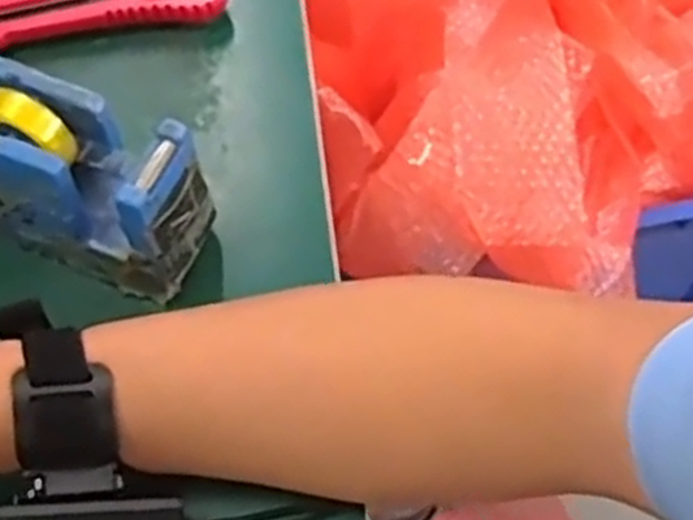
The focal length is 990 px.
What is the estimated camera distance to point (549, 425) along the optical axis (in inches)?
14.53

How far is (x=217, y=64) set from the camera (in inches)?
20.36

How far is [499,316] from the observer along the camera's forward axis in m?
0.373

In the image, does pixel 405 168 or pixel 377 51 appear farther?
pixel 377 51

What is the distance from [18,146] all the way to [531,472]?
0.241 meters

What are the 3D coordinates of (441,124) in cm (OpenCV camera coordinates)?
(7.4, -10.7, 79.4)

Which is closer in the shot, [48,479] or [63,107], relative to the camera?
[48,479]

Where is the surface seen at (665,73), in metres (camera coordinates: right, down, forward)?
(0.250, -0.147, 0.814)

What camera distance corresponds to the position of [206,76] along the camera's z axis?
1.685 feet

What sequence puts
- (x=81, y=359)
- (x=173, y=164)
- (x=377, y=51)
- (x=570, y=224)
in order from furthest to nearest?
(x=377, y=51) → (x=570, y=224) → (x=173, y=164) → (x=81, y=359)

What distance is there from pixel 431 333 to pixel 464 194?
424mm

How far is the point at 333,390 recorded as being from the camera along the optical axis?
14.23 inches

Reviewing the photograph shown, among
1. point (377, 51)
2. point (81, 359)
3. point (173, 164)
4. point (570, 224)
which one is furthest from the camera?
point (377, 51)

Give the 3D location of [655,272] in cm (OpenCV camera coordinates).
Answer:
(30.2, 1.3, 100.7)

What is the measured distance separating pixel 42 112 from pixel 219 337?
0.130 meters

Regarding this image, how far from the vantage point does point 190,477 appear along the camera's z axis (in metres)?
0.381

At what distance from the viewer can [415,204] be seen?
789 mm

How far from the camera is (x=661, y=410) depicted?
34.1 centimetres

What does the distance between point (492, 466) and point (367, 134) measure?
0.486m

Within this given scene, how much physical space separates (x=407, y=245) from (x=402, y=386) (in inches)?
16.77

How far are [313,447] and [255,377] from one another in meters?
0.038

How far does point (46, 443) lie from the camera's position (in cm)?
34.9

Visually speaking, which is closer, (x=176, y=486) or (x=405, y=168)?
(x=176, y=486)
